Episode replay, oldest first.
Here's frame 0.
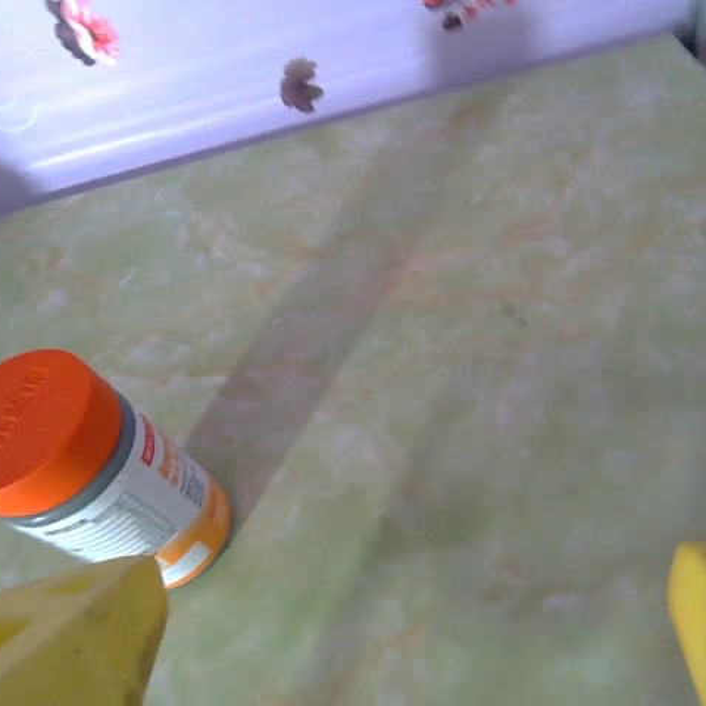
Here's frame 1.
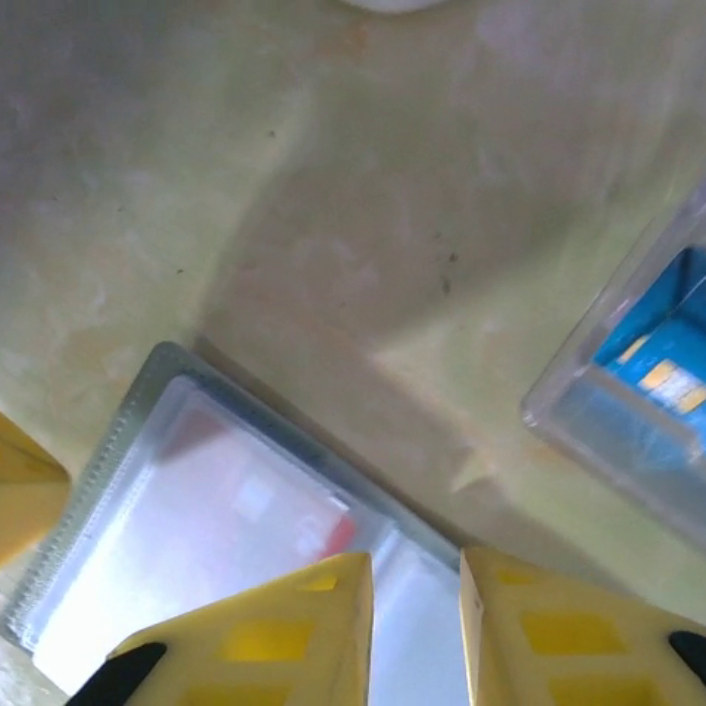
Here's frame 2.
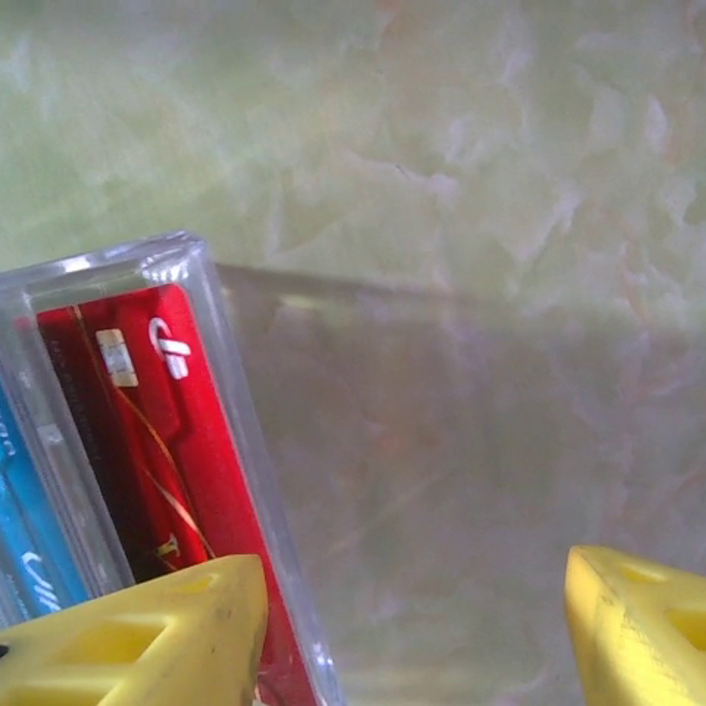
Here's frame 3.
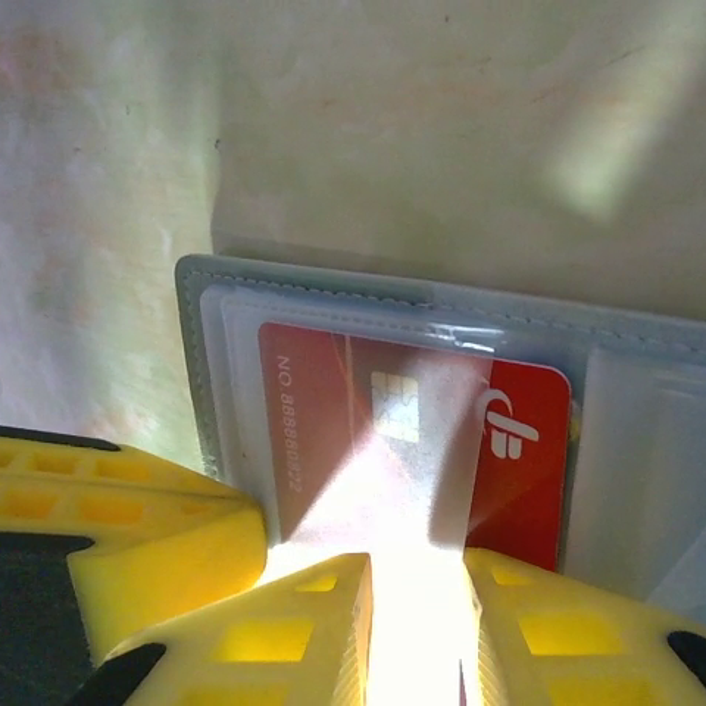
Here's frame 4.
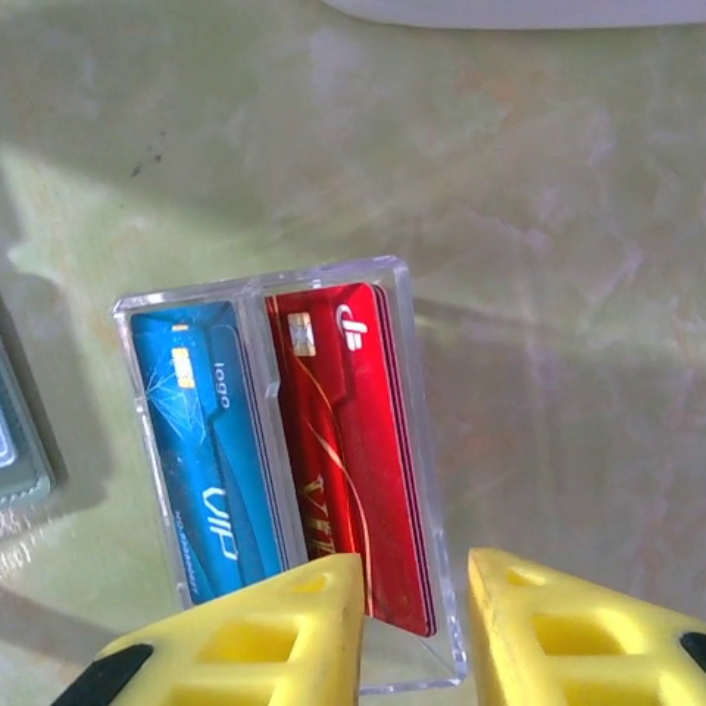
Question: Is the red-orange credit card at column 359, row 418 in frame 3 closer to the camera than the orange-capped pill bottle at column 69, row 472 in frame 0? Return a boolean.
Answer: true

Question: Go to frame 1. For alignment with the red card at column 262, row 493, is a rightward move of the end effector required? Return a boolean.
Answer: false

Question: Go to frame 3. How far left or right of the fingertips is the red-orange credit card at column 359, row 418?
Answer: left: 0.9cm

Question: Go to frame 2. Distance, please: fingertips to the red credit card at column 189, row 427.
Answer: ~4.6cm

